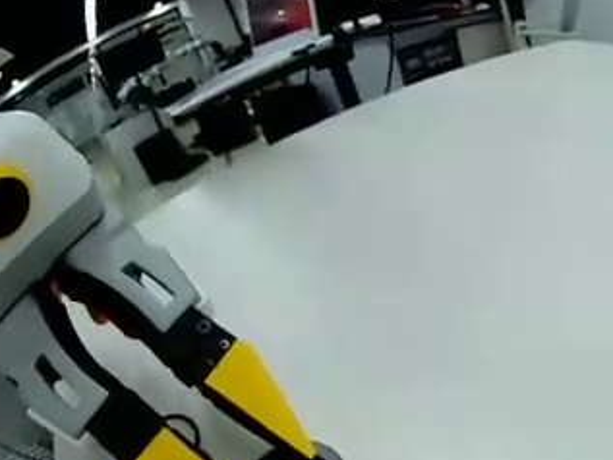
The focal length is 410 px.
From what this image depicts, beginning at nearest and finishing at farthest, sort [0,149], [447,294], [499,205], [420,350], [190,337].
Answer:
1. [0,149]
2. [190,337]
3. [420,350]
4. [447,294]
5. [499,205]

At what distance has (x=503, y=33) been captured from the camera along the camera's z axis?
187.6cm

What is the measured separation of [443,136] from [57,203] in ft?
1.20

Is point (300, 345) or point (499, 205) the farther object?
point (499, 205)

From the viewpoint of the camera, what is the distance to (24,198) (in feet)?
0.38

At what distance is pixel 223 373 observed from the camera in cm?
13.3

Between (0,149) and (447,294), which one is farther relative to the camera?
(447,294)

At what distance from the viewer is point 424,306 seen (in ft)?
0.67

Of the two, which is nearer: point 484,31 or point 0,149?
point 0,149

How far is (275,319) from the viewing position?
235 mm

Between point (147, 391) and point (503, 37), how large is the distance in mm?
2344

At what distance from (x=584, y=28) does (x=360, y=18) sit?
50.18 inches

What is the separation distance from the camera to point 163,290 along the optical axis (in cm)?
14.9

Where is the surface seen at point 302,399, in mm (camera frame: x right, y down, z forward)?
(-2, 78, 178)

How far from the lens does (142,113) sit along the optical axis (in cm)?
307.7

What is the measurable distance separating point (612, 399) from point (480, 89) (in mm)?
494

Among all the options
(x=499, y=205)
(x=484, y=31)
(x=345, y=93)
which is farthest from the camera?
(x=484, y=31)

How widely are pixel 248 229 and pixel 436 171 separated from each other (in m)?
0.17

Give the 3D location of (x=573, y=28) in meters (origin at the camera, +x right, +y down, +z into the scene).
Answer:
(1.186, -0.994, 1.424)

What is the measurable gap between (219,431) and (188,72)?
3.93 metres

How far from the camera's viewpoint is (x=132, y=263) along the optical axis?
152 mm

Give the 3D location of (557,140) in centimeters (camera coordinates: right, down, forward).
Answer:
(23.0, -9.3, 32.4)

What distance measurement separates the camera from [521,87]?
489 mm
